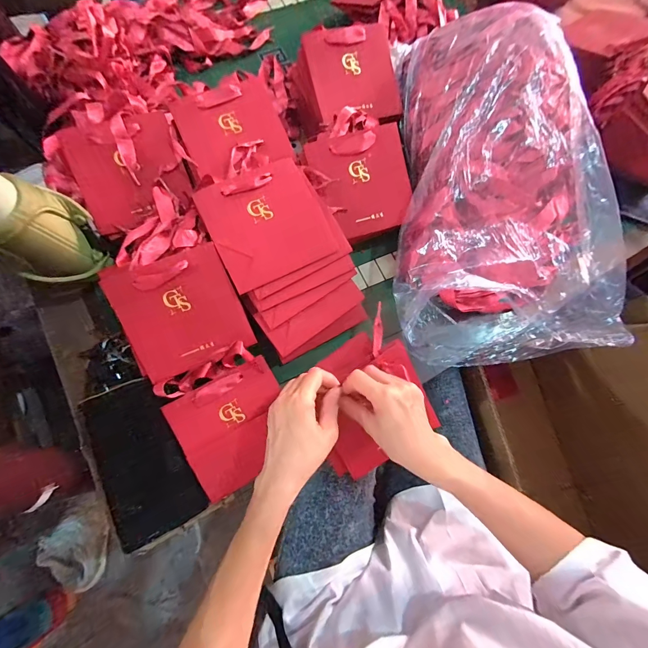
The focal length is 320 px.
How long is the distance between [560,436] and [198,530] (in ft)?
3.284

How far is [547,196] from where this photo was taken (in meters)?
0.466

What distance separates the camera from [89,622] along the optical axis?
0.829m

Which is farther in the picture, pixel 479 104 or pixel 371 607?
pixel 479 104

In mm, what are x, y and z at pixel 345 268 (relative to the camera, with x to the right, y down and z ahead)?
(31, -74, 429)

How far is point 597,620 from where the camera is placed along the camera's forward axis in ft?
0.883

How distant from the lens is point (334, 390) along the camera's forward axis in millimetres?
371

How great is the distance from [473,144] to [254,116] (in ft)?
1.015

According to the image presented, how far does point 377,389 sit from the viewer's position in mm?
339

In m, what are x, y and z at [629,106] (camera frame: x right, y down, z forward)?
(0.452, -0.321, 0.447)

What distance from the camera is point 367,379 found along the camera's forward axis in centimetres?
35.0

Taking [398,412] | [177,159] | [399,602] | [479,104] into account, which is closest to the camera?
[398,412]

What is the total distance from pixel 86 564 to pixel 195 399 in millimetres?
709

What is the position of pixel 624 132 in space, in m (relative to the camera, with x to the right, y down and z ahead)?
(0.470, -0.298, 0.473)

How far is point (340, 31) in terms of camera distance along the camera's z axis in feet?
1.615

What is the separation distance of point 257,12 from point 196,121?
0.443 m

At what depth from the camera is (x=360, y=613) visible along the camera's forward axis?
0.372 m

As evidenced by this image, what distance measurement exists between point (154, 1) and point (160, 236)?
56.7cm

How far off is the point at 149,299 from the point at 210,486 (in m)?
0.247

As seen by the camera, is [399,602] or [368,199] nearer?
[399,602]

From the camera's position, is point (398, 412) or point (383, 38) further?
point (383, 38)

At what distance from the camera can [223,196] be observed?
40.6 centimetres

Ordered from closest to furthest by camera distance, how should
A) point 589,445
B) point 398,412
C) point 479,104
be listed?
point 398,412 < point 479,104 < point 589,445
